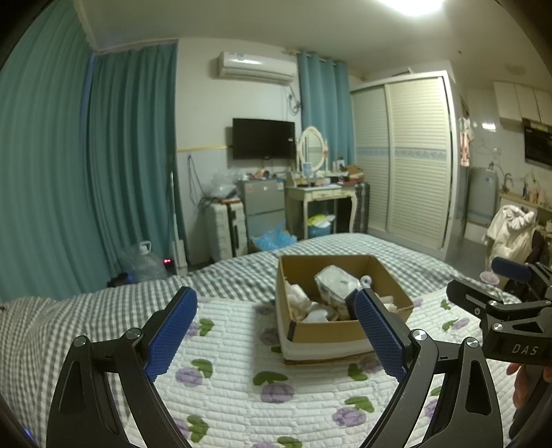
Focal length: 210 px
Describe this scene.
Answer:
A bed with a white, purple and green floral cover fills the foreground, and an open cardboard box full of mostly white items sits on it. Behind it are tall teal curtains, a wall-mounted TV, a small table with an oval mirror, and a white louvered wardrobe. Black gripper fingers reach in from the bottom and right edges.
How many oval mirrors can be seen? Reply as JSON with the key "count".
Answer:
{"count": 1}
Of the quilt at (234,379) and pixel (384,222), which one is farther from the camera?
Answer:
pixel (384,222)
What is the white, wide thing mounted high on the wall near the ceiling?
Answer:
An air conditioner
